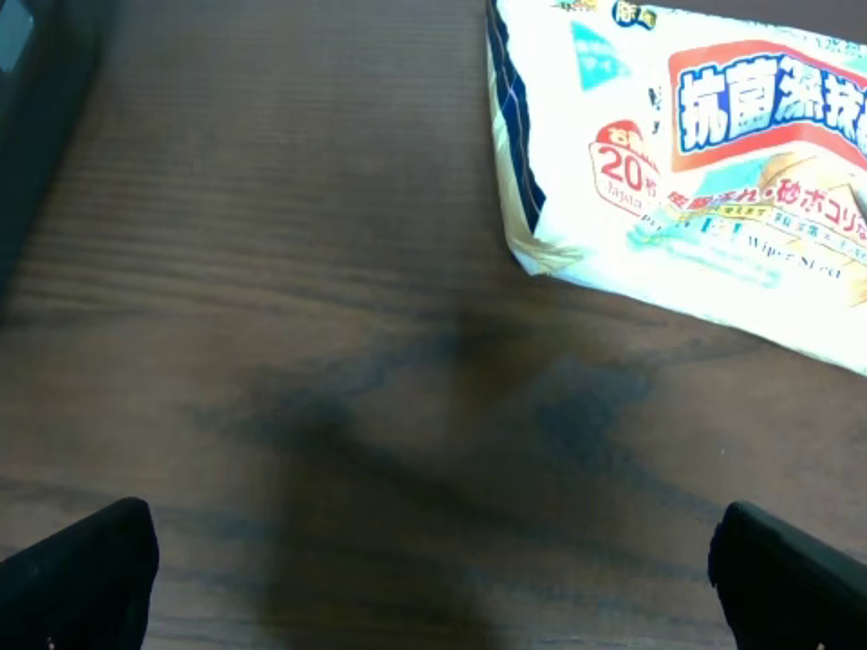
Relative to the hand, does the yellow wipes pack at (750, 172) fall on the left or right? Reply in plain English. Right, no doubt.
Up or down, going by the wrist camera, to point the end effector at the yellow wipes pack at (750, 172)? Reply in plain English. That's a move up.
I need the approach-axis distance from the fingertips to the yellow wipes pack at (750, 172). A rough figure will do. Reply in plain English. I'd say 0.11 metres.
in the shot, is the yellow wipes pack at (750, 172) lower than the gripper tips No.
